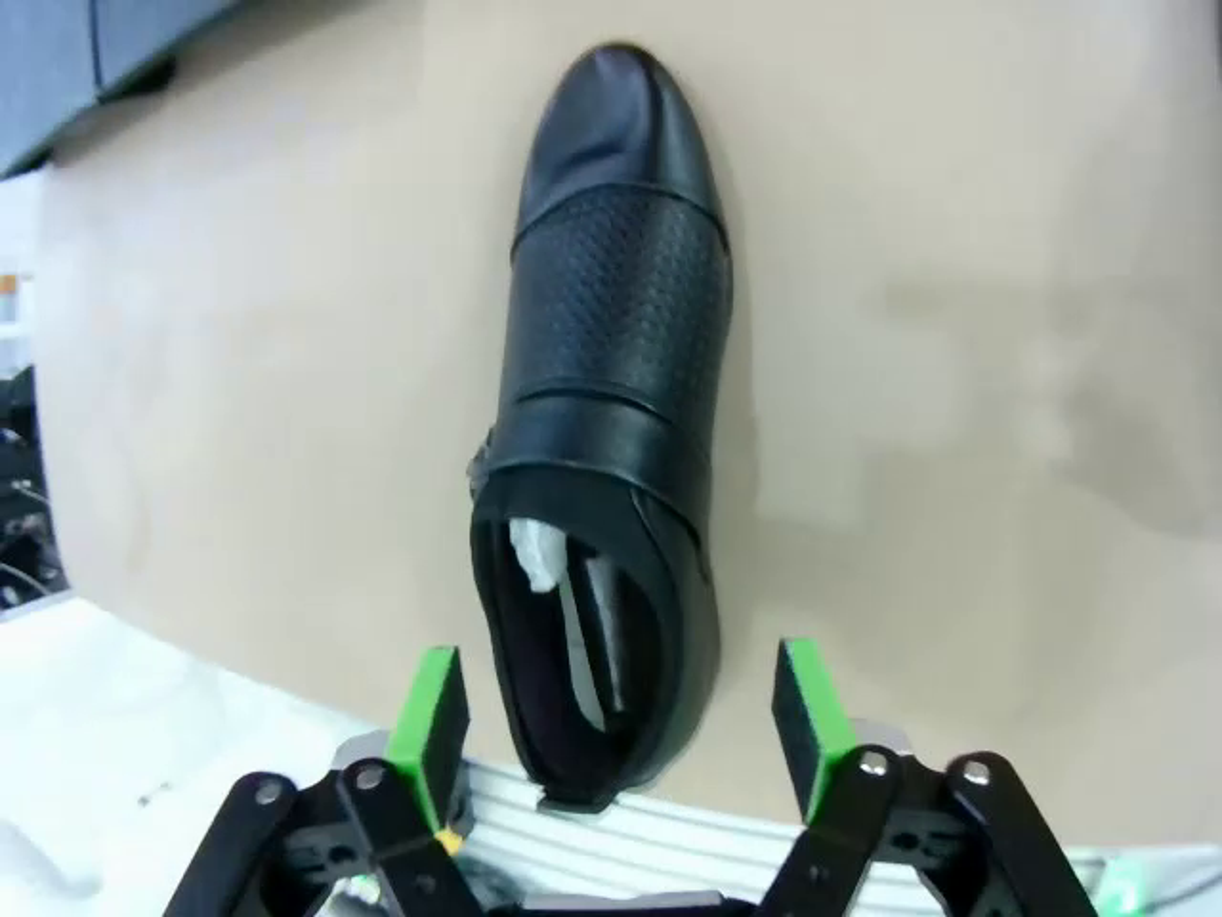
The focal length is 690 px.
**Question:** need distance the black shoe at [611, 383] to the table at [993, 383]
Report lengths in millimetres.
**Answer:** 140 millimetres.

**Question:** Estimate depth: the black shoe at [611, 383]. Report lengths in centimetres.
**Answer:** 20.3 centimetres.

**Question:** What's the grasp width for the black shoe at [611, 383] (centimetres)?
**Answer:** 6.9 centimetres.

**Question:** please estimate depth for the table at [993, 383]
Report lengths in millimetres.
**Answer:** 224 millimetres.

